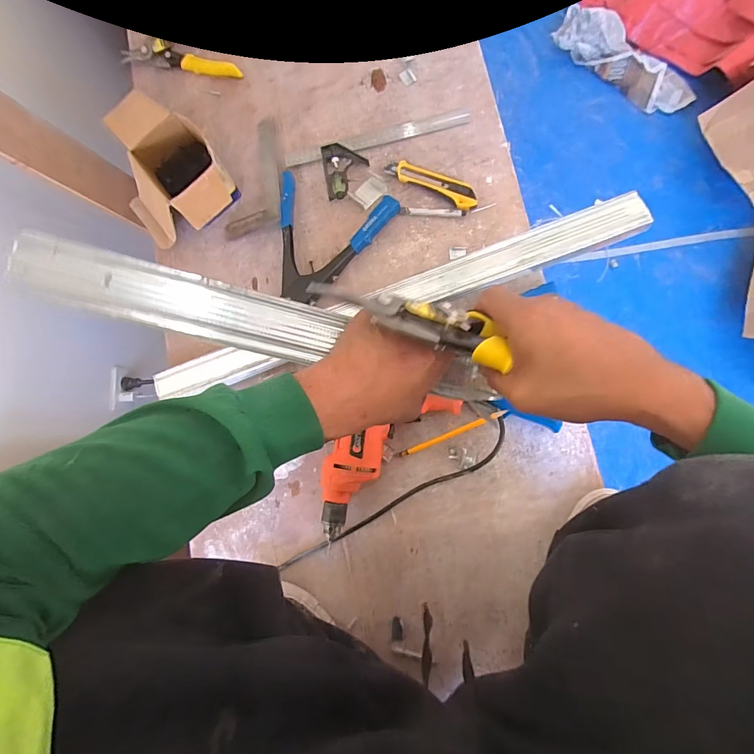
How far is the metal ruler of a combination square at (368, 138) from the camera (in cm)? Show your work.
Edge pixels: (285, 165), (470, 113)
True size parallel to the image plane: about 30.5 cm
Size in pixels = sqrt((470 - 285)^2 + (165 - 113)^2) = 192 px
Focal length: about 400 px
Distance from the camera = focal length * true size / size in pixels = 400 * 30.5 / 192 = 63.5 cm
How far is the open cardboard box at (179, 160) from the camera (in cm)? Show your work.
Edge pixels: (120, 101), (204, 227)
True size parallel to the image plane: about 23.4 cm
Size in pixels = sqrt((204 - 120)^2 + (227 - 101)^2) = 151 px
Distance from the camera = focal length * true size / size in pixels = 400 * 23.4 / 151 = 62.0 cm
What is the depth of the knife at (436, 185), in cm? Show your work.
Edge pixels: (389, 163), (477, 206)
True size parallel to the image plane: about 14.8 cm
Size in pixels = sqrt((477 - 389)^2 + (206 - 163)^2) = 98 px
Distance from the camera = focal length * true size / size in pixels = 400 * 14.8 / 98 = 60.4 cm
